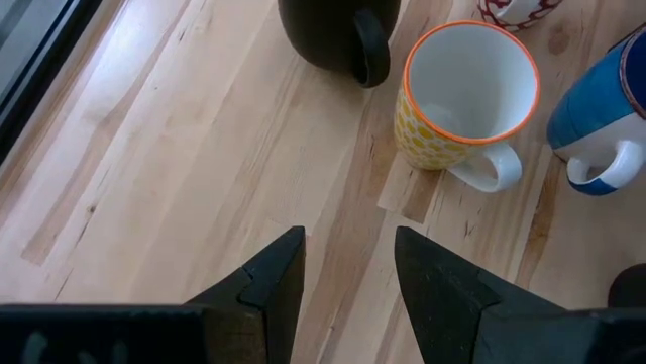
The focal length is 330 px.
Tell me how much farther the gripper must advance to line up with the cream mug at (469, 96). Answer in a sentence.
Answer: The forward distance from the fingertips along the tool axis to the cream mug at (469, 96) is 0.181 m.
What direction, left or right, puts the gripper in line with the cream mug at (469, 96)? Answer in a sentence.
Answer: With respect to the fingers, the cream mug at (469, 96) is located on the right.
